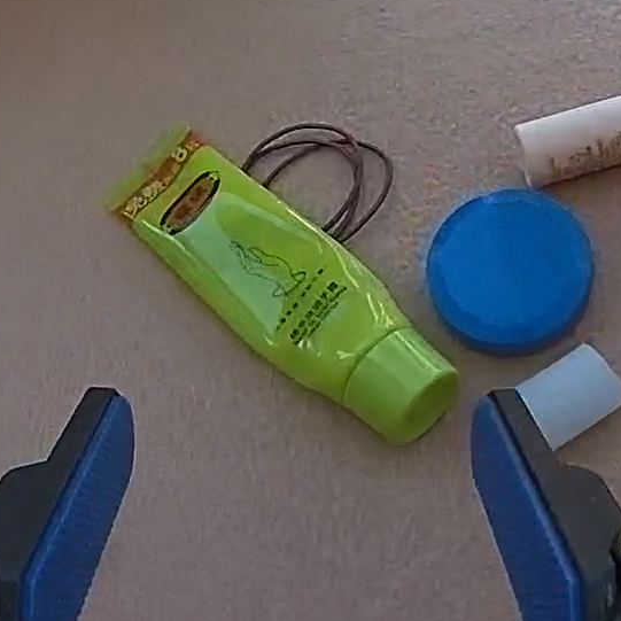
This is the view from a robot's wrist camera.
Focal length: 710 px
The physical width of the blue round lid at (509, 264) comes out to 49 mm.
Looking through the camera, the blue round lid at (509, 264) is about 199 mm away.
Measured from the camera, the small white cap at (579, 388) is 176 mm away.
